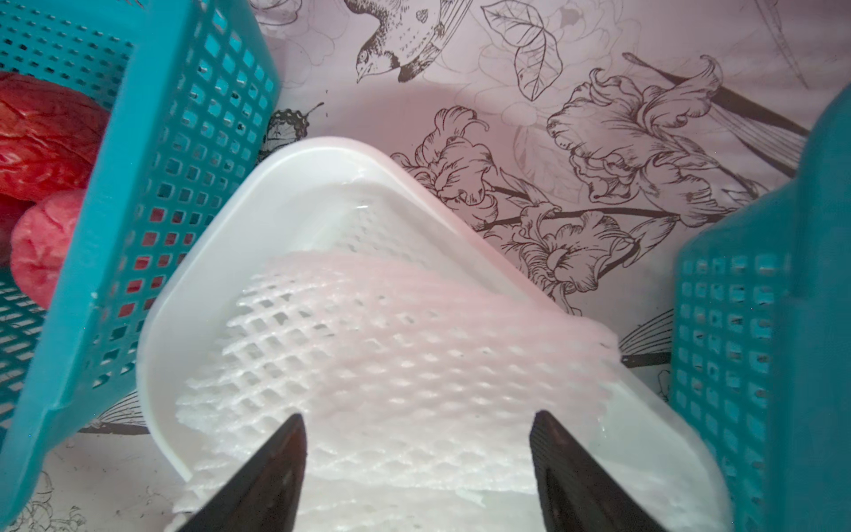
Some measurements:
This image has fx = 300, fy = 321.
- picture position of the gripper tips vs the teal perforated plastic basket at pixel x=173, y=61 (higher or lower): lower
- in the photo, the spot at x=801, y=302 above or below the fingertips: above
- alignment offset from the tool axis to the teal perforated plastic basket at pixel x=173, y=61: 0.083 metres left, 0.099 metres up
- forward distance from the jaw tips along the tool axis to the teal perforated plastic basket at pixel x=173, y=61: 0.053 metres
